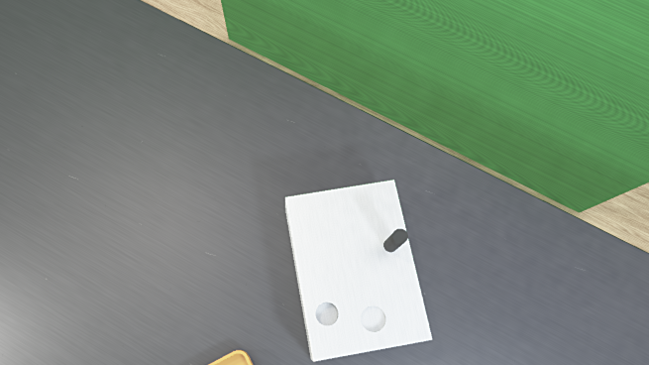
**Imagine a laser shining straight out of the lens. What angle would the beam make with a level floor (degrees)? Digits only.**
71

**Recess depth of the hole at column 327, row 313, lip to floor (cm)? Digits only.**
1.2

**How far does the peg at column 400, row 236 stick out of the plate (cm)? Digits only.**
3.7

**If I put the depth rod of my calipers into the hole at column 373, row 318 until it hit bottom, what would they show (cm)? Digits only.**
0.5

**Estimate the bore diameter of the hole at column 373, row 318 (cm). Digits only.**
2.0

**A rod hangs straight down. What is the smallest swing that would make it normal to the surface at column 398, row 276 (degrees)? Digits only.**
0

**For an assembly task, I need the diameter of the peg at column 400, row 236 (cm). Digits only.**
1.2

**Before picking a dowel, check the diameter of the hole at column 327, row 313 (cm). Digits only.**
1.8

